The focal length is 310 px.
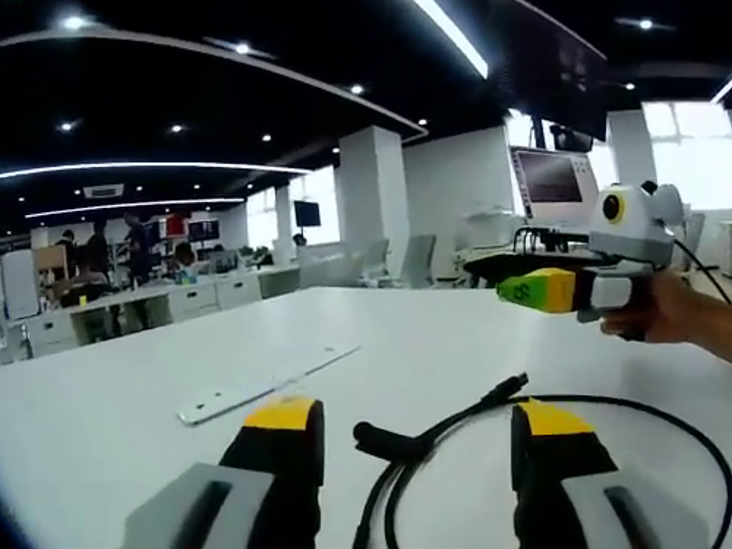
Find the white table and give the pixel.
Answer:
[110,394]

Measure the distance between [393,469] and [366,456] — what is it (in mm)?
30

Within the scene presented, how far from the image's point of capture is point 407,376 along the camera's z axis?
0.364m

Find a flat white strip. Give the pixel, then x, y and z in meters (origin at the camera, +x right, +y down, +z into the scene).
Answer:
[264, 387], at (-0.136, 0.147, 0.372)

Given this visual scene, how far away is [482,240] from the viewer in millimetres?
2226

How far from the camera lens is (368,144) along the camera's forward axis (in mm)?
4163

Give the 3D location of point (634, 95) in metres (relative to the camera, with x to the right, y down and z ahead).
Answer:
(3.709, -2.537, 2.548)

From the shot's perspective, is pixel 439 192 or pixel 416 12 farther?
pixel 439 192

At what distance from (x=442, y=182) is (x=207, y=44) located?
3961mm

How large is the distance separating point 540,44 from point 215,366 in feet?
3.477

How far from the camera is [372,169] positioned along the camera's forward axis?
4161mm

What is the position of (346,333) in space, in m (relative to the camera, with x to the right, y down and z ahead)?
(-0.038, 0.110, 0.575)

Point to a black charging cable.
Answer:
(419, 447)

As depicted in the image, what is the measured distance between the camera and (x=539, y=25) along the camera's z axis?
1.778 feet

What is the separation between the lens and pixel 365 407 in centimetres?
30.5

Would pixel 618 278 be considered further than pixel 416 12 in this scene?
No

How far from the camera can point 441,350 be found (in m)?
0.432

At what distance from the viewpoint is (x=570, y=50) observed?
0.596 m

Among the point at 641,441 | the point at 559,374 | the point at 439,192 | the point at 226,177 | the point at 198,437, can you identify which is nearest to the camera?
the point at 641,441

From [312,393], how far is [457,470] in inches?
8.25
